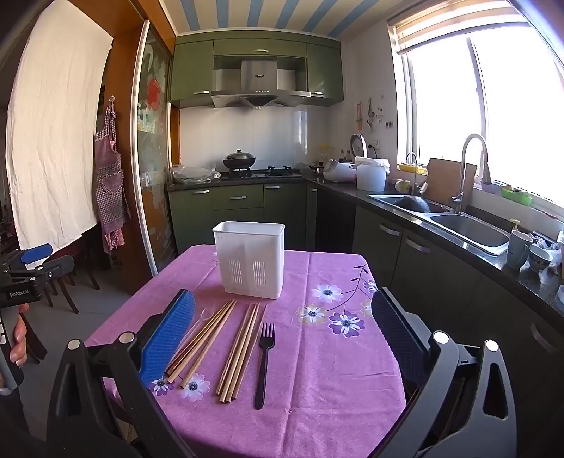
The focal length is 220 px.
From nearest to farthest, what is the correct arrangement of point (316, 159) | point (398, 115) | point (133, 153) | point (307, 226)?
point (133, 153), point (398, 115), point (307, 226), point (316, 159)

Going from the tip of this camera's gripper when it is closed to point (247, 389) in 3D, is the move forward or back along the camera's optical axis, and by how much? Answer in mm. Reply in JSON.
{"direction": "forward", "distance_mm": 128}

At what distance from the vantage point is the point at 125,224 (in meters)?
1.252

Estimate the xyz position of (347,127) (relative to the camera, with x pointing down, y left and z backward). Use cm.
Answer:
(-108.2, -68.9, -197.0)

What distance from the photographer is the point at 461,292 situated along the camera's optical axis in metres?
0.479

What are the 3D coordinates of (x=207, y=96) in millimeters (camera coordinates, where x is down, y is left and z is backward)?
(-1260, 674, -1651)

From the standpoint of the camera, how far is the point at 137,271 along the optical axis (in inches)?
54.24

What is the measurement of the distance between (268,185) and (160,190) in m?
0.953

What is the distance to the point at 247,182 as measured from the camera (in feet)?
6.109

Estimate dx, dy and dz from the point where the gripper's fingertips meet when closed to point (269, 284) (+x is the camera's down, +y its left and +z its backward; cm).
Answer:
(7.4, 2.3, -32.3)

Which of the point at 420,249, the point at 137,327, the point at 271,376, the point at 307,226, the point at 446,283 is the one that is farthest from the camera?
the point at 307,226

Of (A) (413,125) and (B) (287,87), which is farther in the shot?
(B) (287,87)

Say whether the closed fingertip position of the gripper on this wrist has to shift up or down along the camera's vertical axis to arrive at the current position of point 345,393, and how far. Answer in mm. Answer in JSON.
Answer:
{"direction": "down", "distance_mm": 197}

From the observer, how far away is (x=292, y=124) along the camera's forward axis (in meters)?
2.273

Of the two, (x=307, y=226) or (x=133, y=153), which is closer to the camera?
(x=133, y=153)

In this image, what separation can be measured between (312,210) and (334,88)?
131.5cm

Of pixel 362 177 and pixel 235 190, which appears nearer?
pixel 362 177

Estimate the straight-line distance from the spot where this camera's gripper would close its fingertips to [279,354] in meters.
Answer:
0.255

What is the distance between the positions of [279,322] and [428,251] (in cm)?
58.7

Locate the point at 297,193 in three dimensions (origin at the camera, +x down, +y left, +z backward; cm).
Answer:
(-35.6, -16.2, -198.6)

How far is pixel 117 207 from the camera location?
45.13 inches

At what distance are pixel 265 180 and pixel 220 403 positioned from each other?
70.99 inches

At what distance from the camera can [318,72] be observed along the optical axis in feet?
5.740

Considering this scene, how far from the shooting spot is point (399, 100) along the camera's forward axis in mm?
1274

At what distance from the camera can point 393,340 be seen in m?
0.081

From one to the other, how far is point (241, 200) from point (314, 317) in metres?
1.624

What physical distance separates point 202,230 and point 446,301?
191.5 centimetres
